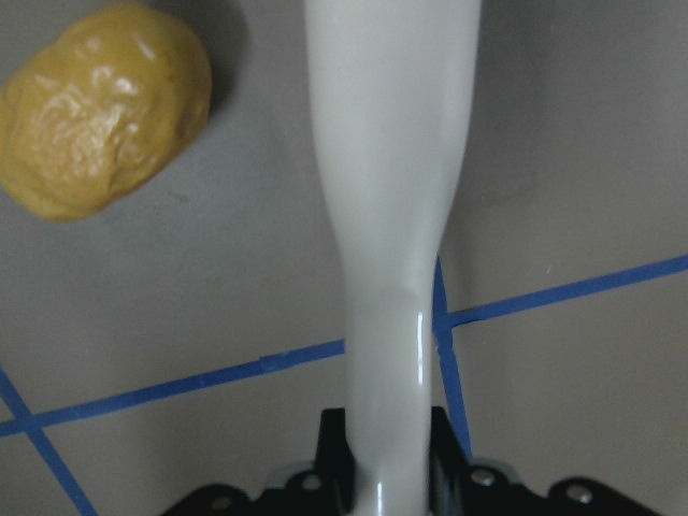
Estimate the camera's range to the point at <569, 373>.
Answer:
About 29.3 cm.
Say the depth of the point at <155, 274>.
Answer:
About 24.4 cm.
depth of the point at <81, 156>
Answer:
About 16.7 cm.
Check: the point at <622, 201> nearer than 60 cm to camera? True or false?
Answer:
True.
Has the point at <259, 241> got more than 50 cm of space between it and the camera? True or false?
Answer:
False.
